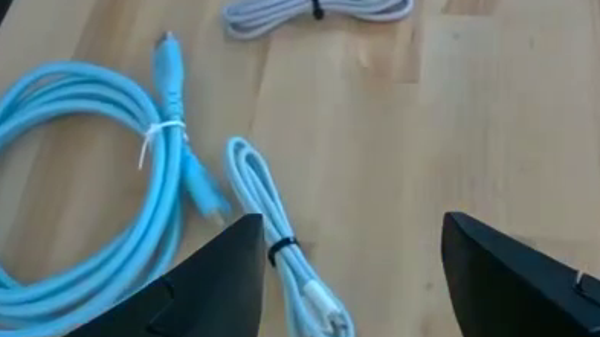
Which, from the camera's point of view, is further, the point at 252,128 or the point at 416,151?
the point at 252,128

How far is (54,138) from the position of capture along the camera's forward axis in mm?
286

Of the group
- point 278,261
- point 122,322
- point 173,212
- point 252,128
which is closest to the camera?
point 122,322

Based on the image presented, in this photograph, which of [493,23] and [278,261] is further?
[493,23]

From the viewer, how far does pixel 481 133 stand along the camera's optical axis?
24.7 centimetres

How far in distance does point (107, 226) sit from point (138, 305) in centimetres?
20.5

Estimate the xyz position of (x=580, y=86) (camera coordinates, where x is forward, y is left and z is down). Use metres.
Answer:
(0.249, -0.145, -0.043)

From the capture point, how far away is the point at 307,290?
20.7 centimetres

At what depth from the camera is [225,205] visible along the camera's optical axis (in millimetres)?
240

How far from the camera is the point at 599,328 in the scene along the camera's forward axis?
0.062 meters

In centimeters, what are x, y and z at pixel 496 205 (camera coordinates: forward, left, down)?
(23.1, -9.3, 1.7)

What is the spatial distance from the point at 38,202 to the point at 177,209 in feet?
0.276

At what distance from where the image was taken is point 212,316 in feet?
0.225

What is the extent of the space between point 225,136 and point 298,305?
0.105 metres

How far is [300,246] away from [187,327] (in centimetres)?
17.6

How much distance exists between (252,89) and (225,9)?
2.26 inches

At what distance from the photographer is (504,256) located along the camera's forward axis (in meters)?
0.086

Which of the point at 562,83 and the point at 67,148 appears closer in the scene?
the point at 562,83

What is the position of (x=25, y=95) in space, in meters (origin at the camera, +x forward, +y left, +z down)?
(0.285, 0.156, -0.042)

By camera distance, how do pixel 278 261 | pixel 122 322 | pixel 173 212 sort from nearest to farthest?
pixel 122 322 < pixel 278 261 < pixel 173 212

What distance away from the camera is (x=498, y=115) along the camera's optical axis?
9.85 inches

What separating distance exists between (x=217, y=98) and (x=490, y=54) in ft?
0.500

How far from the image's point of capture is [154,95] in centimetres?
28.8
